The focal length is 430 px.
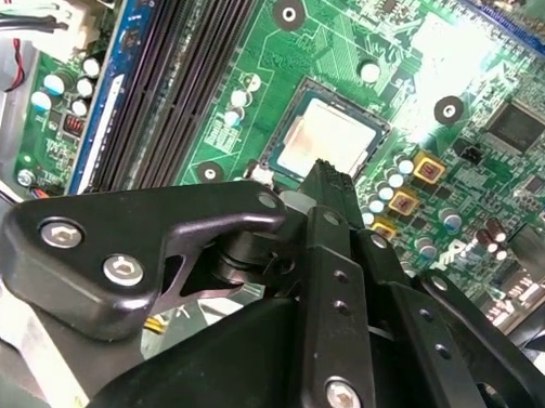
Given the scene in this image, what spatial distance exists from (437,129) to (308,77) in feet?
0.193

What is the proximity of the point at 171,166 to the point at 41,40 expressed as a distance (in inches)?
2.71

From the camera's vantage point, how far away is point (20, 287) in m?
0.072

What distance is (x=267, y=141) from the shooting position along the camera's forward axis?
0.614 feet

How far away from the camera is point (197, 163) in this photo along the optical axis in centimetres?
19.5

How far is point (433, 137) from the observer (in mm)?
181

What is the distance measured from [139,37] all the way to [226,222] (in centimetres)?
9.5

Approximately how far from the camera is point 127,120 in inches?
7.12

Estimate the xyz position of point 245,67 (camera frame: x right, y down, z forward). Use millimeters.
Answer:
(-11, -54, 173)

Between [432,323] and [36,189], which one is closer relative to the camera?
[432,323]

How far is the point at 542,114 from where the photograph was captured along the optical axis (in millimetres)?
172

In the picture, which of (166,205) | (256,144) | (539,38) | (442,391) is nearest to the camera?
(442,391)

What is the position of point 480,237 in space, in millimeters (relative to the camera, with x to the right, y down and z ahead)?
(99, 16, 198)

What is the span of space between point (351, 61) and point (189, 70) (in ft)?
0.211

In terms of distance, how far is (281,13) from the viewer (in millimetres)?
163

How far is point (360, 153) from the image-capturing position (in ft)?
0.597

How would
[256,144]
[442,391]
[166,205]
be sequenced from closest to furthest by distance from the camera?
1. [442,391]
2. [166,205]
3. [256,144]

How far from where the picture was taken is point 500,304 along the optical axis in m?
0.215

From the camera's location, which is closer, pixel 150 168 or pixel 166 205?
pixel 166 205

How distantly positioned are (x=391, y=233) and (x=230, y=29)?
111 millimetres

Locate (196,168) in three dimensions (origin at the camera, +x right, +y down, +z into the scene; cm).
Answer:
(-3.4, -1.6, 19.6)

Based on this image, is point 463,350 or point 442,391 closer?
point 442,391

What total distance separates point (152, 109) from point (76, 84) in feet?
0.105
